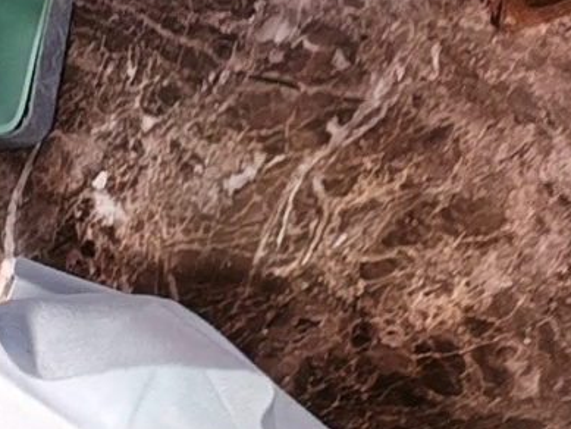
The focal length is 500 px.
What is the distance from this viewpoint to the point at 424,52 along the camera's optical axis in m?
0.152

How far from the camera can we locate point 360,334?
0.143 meters

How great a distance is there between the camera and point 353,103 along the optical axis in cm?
15.2

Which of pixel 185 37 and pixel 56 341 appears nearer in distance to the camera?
pixel 56 341

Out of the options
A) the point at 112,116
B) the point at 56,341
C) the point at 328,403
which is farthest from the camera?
the point at 112,116

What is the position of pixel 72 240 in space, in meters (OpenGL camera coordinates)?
(-0.071, -0.008, -0.158)

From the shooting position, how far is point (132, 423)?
5.77 inches

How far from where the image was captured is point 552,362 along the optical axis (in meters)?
0.134

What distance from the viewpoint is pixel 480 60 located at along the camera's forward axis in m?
0.149

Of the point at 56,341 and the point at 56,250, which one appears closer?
the point at 56,341

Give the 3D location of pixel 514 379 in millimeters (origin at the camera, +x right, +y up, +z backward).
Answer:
(69, -49, -135)

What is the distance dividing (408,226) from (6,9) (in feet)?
0.560

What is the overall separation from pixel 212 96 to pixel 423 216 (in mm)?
76

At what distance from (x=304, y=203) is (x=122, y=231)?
0.059 m

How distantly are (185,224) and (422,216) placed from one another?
7.2 cm

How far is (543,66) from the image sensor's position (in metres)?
0.146

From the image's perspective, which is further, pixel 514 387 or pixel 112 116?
pixel 112 116

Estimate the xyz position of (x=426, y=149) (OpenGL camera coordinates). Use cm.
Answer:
(4.3, 2.0, -14.8)

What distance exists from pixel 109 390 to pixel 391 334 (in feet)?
0.297

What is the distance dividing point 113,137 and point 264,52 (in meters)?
0.057

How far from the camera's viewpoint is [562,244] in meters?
0.138

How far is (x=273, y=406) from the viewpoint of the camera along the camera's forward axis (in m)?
0.141

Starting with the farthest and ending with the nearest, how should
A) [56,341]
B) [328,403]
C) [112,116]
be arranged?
[112,116] > [328,403] > [56,341]
